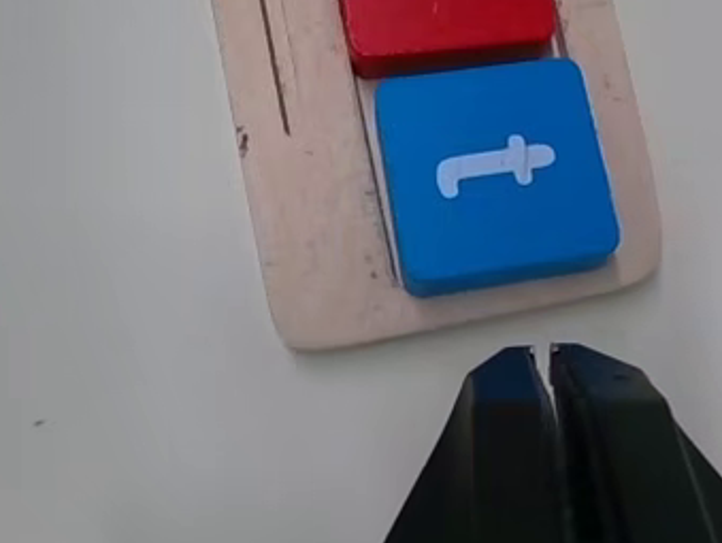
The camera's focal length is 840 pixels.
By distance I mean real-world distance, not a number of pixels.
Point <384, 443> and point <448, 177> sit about 4.1cm from each other.
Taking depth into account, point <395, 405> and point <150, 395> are 3.7cm apart.
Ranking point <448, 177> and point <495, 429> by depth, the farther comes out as point <448, 177>.
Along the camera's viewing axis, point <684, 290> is 12.9cm out.
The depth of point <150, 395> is 13.0cm.
